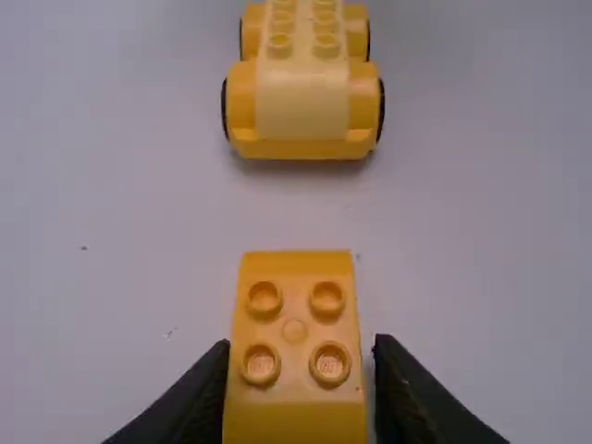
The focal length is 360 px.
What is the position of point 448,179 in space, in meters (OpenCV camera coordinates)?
(0.058, -0.019, 0.146)

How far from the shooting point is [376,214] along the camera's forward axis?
0.136m

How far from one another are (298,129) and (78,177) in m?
0.095

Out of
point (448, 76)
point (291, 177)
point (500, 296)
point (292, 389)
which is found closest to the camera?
point (292, 389)

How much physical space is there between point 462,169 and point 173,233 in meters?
0.118

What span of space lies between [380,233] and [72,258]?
10.9 centimetres

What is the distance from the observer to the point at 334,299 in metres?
0.093

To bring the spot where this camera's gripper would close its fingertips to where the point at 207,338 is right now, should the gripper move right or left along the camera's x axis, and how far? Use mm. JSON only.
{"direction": "left", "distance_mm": 30}

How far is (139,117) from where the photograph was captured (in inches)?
6.61

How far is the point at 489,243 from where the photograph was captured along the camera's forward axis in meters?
0.129

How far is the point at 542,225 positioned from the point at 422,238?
4.7 cm

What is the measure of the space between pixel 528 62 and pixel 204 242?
19.5 cm

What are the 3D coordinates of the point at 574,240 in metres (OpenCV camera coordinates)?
(0.098, 0.005, 0.130)

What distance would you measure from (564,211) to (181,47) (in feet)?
0.669

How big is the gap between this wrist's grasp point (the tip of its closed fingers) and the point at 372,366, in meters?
0.023

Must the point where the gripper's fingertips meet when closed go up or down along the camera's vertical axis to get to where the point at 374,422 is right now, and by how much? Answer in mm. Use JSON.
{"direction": "down", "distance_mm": 19}

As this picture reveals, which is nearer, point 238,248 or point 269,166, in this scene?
point 238,248

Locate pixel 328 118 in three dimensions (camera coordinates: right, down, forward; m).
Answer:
(0.008, -0.036, 0.123)

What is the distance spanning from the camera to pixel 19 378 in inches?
4.06

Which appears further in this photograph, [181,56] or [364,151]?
[181,56]

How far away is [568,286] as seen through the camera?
0.391 feet

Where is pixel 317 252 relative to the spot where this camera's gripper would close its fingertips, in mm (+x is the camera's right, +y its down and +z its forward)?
(3, -27, 8)

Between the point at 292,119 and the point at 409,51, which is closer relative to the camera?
the point at 292,119

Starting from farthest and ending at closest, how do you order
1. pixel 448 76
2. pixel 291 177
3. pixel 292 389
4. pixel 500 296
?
1. pixel 448 76
2. pixel 291 177
3. pixel 500 296
4. pixel 292 389

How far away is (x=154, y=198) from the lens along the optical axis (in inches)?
5.54

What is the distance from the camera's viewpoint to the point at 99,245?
0.422 ft

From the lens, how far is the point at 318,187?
0.471 feet
